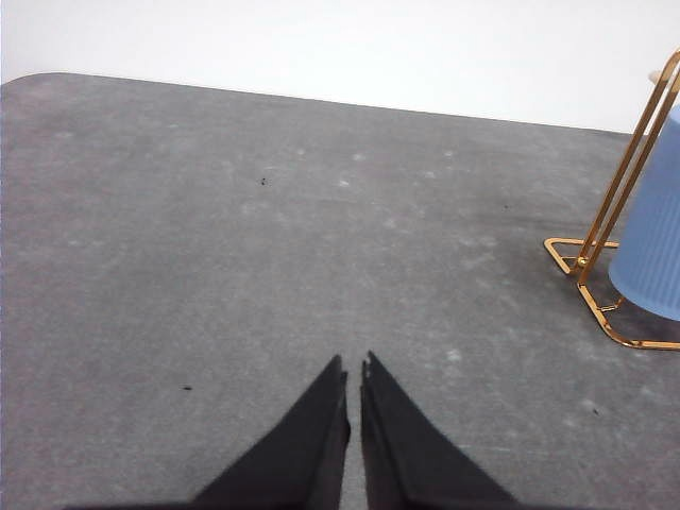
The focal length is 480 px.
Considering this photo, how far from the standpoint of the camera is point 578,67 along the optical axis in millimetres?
675

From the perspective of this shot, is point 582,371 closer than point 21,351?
No

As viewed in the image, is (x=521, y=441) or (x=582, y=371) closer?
(x=521, y=441)

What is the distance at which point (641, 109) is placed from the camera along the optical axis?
27.91 inches

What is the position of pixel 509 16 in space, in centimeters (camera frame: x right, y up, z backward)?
(20.4, 31.3, -63.8)

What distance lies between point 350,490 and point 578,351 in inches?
7.03

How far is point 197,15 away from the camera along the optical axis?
63.4cm

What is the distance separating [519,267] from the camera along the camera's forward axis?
0.384 meters

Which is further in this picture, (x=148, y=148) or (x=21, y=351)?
(x=148, y=148)

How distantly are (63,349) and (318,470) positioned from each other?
238mm

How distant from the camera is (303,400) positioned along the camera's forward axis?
101 mm

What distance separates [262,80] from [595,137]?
48.2 centimetres

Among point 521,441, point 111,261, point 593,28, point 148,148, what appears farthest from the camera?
point 593,28

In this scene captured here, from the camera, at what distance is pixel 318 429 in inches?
3.50

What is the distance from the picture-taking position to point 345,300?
324 millimetres

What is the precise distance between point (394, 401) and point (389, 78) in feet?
2.116

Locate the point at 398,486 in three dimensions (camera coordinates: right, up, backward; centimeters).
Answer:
(0.7, -3.5, -7.3)

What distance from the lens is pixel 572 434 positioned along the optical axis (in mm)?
254

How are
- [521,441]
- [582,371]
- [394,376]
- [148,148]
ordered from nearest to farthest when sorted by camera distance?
1. [521,441]
2. [394,376]
3. [582,371]
4. [148,148]

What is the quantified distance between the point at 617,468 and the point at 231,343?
21.2 centimetres

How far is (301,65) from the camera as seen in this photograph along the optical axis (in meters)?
0.670

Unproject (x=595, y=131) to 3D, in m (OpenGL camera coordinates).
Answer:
(0.362, 0.184, -0.726)

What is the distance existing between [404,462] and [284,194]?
379mm
